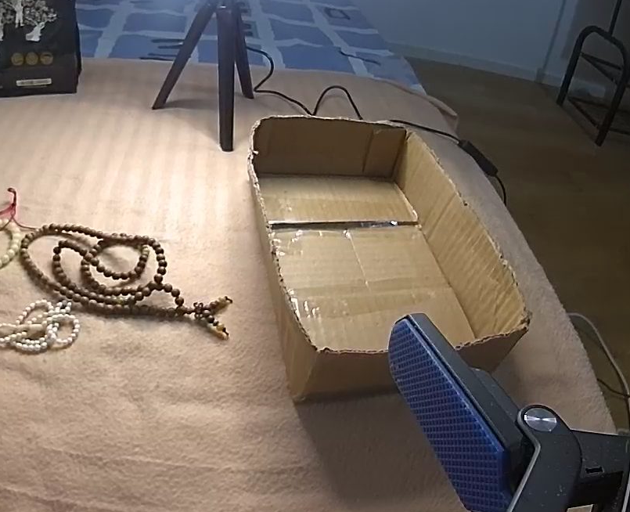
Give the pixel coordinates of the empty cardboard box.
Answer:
(471, 236)

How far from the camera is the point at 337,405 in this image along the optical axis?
12.31 inches

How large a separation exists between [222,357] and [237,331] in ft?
0.08

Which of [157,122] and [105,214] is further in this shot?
[157,122]

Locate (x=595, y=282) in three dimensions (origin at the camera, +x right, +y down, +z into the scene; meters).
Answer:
(0.685, 0.089, 1.021)

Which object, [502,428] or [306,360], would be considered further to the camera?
[306,360]

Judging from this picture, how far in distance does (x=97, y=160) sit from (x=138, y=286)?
18.0 cm

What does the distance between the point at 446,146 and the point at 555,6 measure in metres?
1.74

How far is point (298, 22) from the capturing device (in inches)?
37.39

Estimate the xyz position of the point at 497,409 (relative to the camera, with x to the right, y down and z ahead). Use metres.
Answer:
(0.035, 0.029, 0.083)

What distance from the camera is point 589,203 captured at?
128.2cm

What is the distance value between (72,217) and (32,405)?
18.7cm

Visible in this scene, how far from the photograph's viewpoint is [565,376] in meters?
0.37

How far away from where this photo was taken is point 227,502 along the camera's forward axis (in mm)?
250

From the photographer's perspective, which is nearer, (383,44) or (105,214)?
(105,214)

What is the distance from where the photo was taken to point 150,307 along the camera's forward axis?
328 millimetres

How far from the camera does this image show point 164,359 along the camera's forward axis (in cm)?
30.6

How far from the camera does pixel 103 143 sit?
46.8cm
